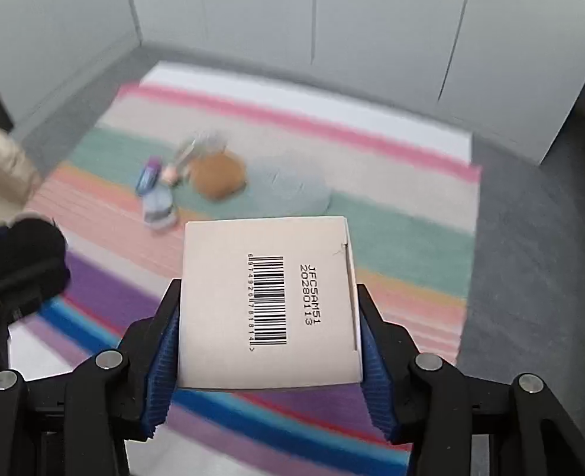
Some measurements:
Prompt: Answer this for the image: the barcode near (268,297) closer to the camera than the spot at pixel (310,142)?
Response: Yes.

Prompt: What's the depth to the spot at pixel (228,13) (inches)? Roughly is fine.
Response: Its depth is about 45 inches.

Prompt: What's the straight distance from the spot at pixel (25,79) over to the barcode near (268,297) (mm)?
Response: 1462 millimeters or so.

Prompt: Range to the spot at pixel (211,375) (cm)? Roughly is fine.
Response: Roughly 9 centimeters.

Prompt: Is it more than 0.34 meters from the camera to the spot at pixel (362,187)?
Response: Yes.

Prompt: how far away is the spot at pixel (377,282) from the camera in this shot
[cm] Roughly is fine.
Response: Estimated at 36 centimeters.

